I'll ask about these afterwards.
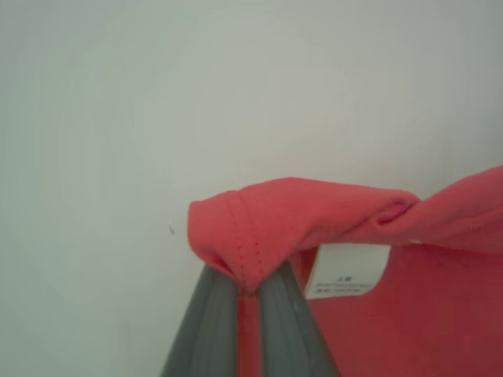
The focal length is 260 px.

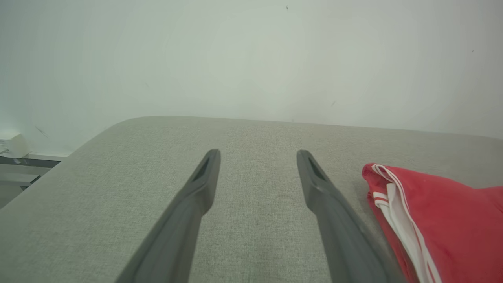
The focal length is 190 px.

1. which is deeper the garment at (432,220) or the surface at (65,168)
The surface at (65,168).
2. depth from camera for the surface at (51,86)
Roughly 59.1 centimeters.
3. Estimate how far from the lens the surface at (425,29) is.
Roughly 49.7 centimeters.
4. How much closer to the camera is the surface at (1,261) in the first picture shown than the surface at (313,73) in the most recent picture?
35.6 centimeters.
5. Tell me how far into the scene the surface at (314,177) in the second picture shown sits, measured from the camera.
Roughly 8.7 centimeters.
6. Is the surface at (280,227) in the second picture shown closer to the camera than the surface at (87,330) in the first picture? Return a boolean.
True
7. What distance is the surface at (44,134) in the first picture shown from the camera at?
Roughly 20.2 centimeters.
